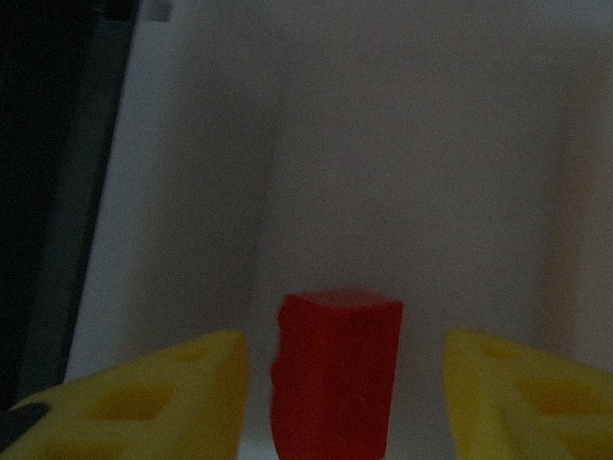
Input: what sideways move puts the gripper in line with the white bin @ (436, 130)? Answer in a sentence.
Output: Lining my fingers up with the white bin @ (436, 130) takes a sideways move of 3.3 cm to the right.
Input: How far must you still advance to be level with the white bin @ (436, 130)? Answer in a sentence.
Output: Counting only the direction the gripper points, the white bin @ (436, 130) is ahead of the jaw tips by 8.3 cm.
